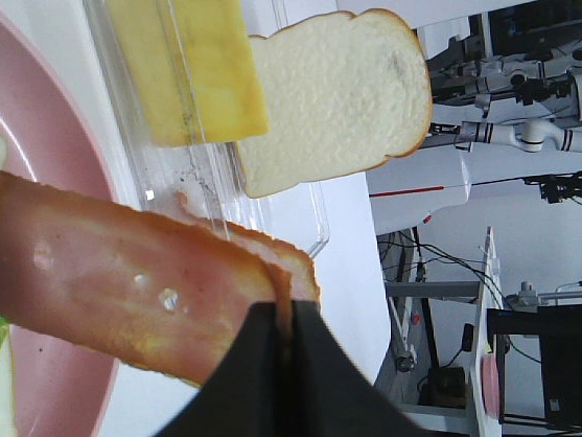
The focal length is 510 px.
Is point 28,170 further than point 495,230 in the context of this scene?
No

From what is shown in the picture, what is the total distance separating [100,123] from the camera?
0.839 ft

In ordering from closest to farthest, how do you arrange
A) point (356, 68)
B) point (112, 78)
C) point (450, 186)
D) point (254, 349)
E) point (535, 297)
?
point (254, 349) < point (112, 78) < point (356, 68) < point (450, 186) < point (535, 297)

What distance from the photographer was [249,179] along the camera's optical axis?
35.7 cm

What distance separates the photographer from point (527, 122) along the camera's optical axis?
4.860 ft

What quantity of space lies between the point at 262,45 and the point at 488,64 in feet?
7.137

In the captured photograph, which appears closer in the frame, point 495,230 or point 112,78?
point 112,78

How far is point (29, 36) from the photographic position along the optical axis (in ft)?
0.725

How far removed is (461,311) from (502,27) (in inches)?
74.63

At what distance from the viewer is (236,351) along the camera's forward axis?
0.093m

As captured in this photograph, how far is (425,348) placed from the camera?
12.683 feet

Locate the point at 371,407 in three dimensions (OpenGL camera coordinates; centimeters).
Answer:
(1.2, -2.7, -7.7)

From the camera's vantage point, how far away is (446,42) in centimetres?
153.0

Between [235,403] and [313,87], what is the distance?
0.277m

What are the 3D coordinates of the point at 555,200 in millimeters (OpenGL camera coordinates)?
(1299, 91, -2587)

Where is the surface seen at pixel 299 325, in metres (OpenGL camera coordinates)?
(0.002, -0.021, -0.103)

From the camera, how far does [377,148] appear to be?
33.7cm

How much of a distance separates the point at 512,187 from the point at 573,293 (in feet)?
2.584

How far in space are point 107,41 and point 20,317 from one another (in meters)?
0.160

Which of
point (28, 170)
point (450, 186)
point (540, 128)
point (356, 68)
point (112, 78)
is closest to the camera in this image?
point (28, 170)

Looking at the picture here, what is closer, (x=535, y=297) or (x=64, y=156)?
(x=64, y=156)

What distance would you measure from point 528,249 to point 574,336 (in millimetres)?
1465

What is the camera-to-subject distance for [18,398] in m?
0.196
